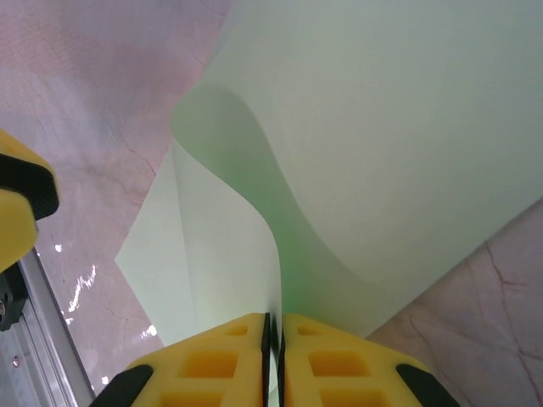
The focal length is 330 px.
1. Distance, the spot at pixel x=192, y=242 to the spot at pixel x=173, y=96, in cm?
It's about 6 centimeters.
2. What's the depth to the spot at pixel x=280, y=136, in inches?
I'd say 4 inches.
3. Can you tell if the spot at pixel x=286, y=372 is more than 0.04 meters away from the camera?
Yes.
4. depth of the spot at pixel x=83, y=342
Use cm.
It's 21 centimeters away.
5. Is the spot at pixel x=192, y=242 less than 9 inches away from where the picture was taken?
Yes.
